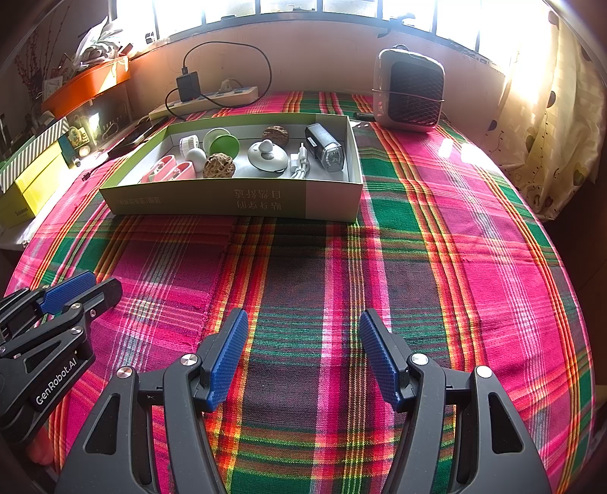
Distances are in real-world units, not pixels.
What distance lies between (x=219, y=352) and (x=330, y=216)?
0.12 meters

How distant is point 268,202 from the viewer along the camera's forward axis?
0.532 feet

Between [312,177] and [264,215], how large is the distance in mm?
66

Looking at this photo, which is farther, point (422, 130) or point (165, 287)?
point (422, 130)

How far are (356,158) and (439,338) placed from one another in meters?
0.14

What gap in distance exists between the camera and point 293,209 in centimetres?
16.5

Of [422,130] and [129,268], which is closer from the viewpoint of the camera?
[129,268]

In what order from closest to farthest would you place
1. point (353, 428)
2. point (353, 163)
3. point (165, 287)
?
point (353, 428) < point (165, 287) < point (353, 163)

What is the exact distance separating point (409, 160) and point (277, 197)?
18.0 centimetres

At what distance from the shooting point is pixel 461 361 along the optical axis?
103 millimetres

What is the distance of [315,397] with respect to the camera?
0.324 ft

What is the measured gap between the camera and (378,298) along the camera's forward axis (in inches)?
5.23

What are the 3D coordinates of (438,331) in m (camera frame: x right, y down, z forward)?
(0.082, 0.046, 0.117)

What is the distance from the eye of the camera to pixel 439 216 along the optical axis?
179 mm

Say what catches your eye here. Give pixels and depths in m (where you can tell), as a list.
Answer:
- charger [187,87]: 0.367 m
- green spool [224,143]: 0.208 m
- shallow green box [228,200]: 0.163 m
- small heater [410,89]: 0.245 m
- white cable [300,164]
- grey round lid [268,155]: 0.200 m

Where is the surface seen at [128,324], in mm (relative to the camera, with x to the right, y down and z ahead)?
(-115, 46, 118)

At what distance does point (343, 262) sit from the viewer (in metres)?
0.15

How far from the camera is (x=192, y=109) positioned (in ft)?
1.28
